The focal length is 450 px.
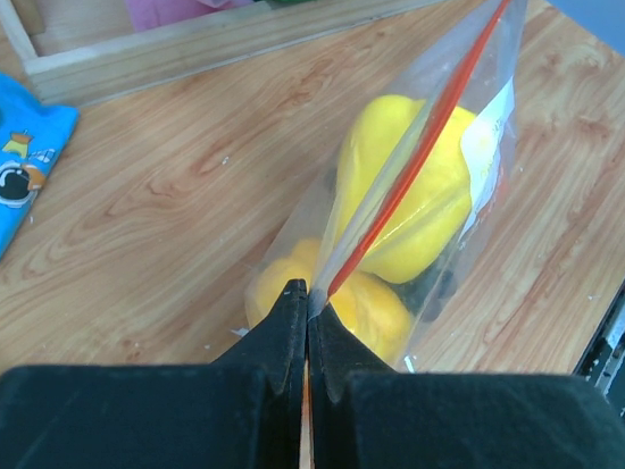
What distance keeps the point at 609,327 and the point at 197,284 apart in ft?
1.237

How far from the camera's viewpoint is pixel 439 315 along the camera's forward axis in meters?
0.382

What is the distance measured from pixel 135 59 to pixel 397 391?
0.424 m

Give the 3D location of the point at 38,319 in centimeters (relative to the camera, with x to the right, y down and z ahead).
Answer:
(-20.0, 6.2, 31.8)

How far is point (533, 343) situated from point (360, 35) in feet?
1.232

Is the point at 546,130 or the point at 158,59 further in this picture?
the point at 546,130

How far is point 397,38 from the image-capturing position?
20.67 inches

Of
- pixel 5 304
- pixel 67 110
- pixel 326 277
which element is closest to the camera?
pixel 326 277

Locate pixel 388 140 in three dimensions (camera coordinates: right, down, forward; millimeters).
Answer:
(34, -43, 203)

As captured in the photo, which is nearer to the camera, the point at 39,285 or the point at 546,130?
the point at 39,285

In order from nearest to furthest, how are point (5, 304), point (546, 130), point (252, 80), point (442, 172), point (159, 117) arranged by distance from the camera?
point (442, 172)
point (5, 304)
point (159, 117)
point (252, 80)
point (546, 130)

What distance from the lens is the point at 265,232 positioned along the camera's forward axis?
1.259ft

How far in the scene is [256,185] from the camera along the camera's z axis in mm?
401

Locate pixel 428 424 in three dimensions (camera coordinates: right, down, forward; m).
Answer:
(0.008, 0.014, 0.032)

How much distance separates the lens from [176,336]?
0.332 metres

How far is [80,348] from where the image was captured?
1.034ft

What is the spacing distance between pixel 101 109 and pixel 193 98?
0.084 metres

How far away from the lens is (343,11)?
487 mm

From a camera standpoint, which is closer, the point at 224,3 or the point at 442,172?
the point at 442,172

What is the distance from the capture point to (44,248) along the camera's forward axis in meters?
0.340

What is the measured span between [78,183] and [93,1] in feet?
0.698

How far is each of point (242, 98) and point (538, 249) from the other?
326mm

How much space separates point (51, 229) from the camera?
1.139ft
